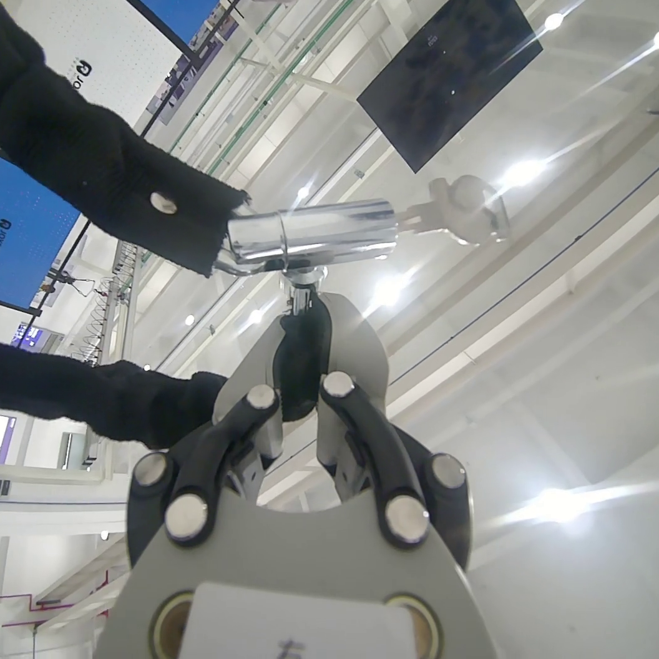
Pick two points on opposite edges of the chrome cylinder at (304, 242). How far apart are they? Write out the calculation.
True size ~ 2.1 cm
Edge pixels: (300, 207), (308, 267)
Size in the image = sqrt((308 - 300)**2 + (267 - 207)**2) = 61 px
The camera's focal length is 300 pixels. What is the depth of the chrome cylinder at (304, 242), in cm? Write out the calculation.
Depth = focal length * true size / size in the image = 300 * 2.1 / 61 = 10.3 cm
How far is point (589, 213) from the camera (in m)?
2.94
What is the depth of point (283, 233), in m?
0.10
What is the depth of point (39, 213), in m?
2.49
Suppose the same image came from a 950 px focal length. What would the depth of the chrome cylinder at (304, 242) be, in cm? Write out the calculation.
Depth = focal length * true size / size in the image = 950 * 2.1 / 61 = 32.7 cm
